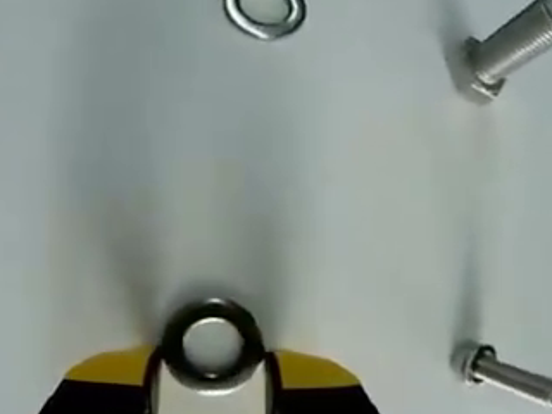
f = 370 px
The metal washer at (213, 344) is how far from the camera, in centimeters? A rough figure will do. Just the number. 12
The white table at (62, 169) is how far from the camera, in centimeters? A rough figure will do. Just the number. 12
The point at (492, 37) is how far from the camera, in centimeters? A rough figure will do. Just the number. 13
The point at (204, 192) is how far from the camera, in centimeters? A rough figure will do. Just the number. 13
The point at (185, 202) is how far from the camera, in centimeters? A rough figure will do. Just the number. 12
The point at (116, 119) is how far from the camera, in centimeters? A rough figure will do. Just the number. 12
